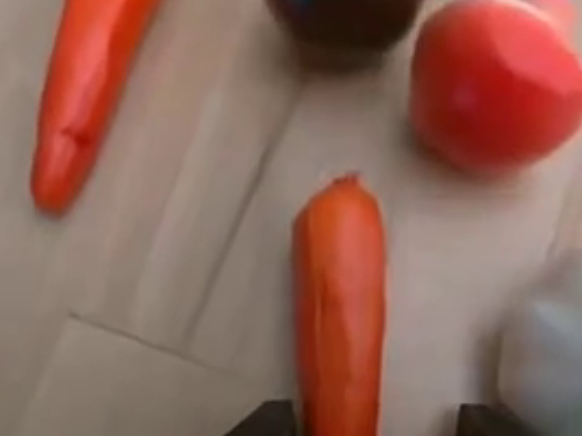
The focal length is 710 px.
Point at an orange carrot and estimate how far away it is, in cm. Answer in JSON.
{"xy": [122, 7], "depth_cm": 11.6}
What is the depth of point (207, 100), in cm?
12.1
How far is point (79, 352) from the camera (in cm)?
11.2
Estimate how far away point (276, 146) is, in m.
0.119
